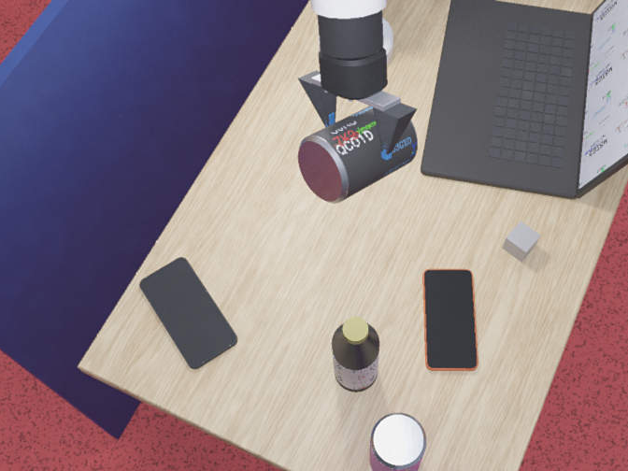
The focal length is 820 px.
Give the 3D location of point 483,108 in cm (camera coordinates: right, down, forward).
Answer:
(26.6, -19.8, 127.7)

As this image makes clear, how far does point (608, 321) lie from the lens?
198.8 centimetres

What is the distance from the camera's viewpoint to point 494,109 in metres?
1.275

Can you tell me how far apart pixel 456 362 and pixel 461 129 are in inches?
14.63

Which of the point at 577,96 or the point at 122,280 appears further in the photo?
the point at 122,280

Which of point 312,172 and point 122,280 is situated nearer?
point 312,172

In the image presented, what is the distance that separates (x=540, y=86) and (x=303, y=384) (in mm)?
602

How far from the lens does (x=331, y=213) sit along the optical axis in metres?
1.224

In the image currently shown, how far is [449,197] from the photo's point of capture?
122.6 centimetres

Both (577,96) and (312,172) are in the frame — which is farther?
(577,96)

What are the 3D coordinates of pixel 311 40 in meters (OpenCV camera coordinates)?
(-0.004, -0.323, 1.365)

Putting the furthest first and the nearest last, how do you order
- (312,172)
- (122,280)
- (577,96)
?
(122,280) → (577,96) → (312,172)

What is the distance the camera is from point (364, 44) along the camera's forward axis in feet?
2.486

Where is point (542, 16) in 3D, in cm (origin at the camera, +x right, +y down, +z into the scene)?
(38.0, -36.4, 135.0)

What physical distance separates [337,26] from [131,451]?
1.425 meters

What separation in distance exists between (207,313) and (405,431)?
0.344 metres

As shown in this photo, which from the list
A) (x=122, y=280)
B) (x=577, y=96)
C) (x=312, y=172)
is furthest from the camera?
(x=122, y=280)

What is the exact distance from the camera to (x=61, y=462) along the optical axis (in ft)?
6.275

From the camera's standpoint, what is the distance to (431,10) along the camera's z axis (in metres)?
1.380

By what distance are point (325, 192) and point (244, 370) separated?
0.386 meters

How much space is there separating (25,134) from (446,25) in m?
0.681

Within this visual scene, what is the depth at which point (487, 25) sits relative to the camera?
4.417 feet

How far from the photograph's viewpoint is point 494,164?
1.233m
